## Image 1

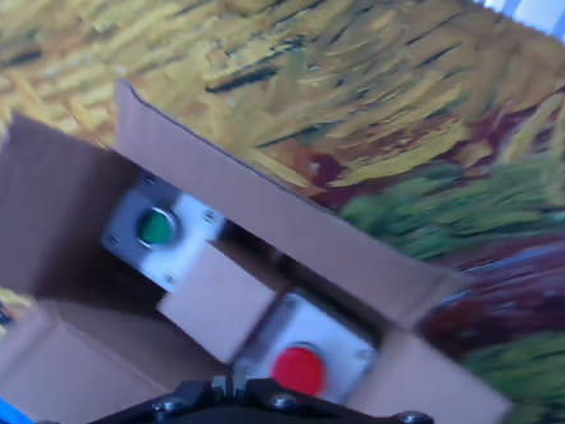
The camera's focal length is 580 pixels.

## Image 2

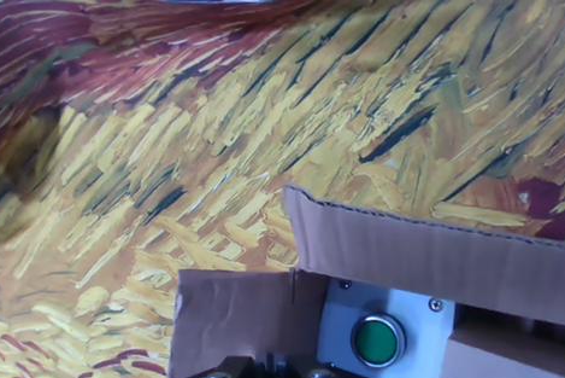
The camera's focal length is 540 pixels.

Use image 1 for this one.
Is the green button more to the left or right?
Left.
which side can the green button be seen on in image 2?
Right.
